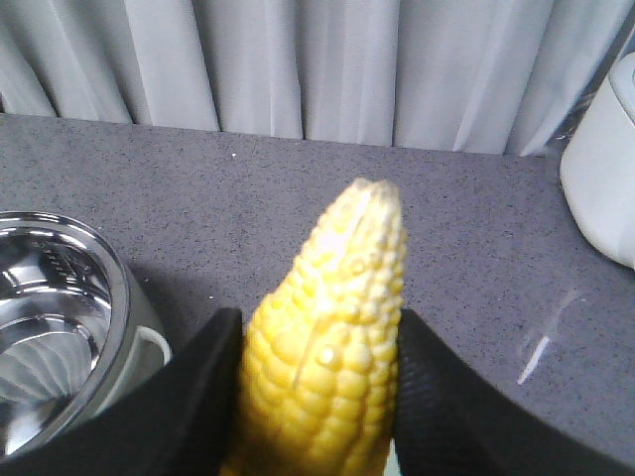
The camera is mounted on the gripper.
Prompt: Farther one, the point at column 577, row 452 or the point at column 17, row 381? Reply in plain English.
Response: Between the point at column 577, row 452 and the point at column 17, row 381, the object deeper in the scene is the point at column 17, row 381.

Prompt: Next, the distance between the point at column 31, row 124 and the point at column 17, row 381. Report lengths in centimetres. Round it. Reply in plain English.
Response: As the crow flies, the point at column 31, row 124 to the point at column 17, row 381 is 43 centimeters.

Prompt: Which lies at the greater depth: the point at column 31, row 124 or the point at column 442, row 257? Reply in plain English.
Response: Ranking the point at column 31, row 124 and the point at column 442, row 257 by depth, the farther comes out as the point at column 31, row 124.

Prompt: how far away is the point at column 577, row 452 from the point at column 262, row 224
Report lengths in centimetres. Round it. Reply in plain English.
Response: The distance from the point at column 262, row 224 to the point at column 577, row 452 is 55 centimeters.

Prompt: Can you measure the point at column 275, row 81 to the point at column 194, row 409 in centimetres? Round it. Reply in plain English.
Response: The 3D distance between the point at column 275, row 81 and the point at column 194, row 409 comes to 61 centimeters.

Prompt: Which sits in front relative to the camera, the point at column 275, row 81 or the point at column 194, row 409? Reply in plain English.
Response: Measured from the camera, the closer of the point at column 275, row 81 and the point at column 194, row 409 is the point at column 194, row 409.

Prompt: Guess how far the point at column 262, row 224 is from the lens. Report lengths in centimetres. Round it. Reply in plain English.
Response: Along the camera's viewing axis, the point at column 262, row 224 is 61 centimeters out.

